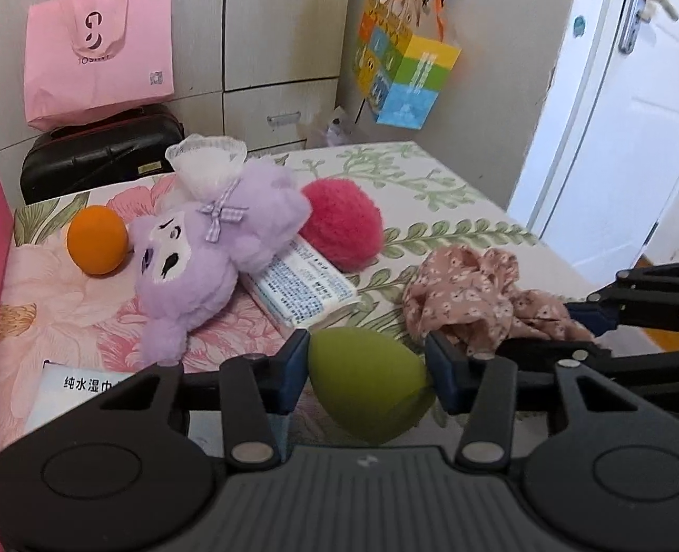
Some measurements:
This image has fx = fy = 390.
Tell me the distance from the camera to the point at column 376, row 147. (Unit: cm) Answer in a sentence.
The point at column 376, row 147 sits 38.2 centimetres from the camera.
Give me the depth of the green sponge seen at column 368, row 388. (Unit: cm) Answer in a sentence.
Seen from the camera, the green sponge seen at column 368, row 388 lies at a depth of 13.0 centimetres.
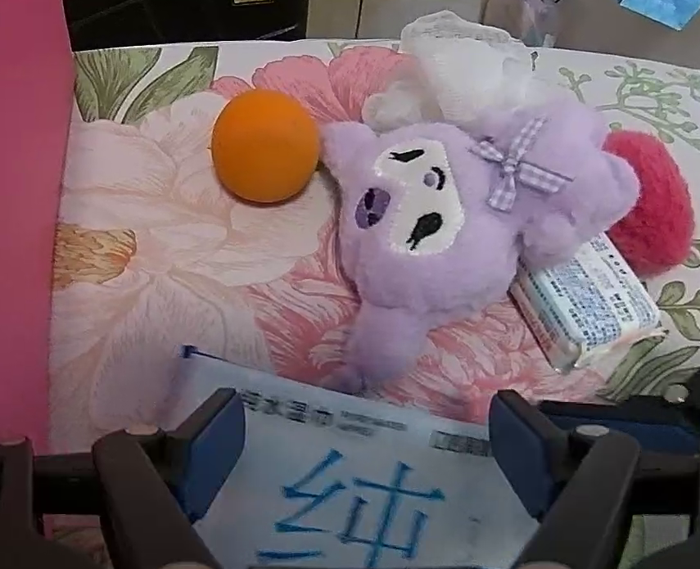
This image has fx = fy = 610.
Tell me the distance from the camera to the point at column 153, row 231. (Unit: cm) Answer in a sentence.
The point at column 153, row 231 sits 21.9 centimetres from the camera.
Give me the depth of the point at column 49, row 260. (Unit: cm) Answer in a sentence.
Seen from the camera, the point at column 49, row 260 lies at a depth of 19.9 centimetres.
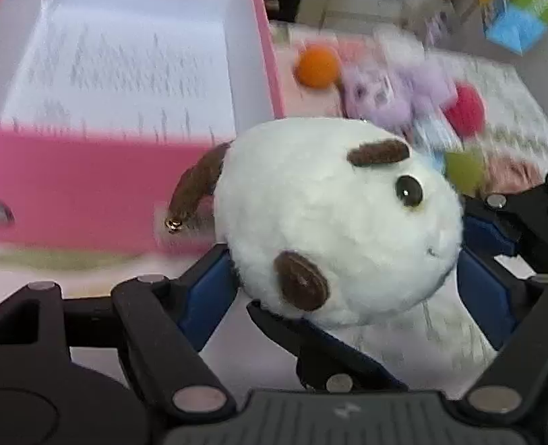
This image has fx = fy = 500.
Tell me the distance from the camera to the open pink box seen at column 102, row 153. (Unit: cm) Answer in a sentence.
The open pink box seen at column 102, row 153 sits 24.4 centimetres from the camera.
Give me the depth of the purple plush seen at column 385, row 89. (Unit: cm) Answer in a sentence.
Seen from the camera, the purple plush seen at column 385, row 89 lies at a depth of 43.5 centimetres.
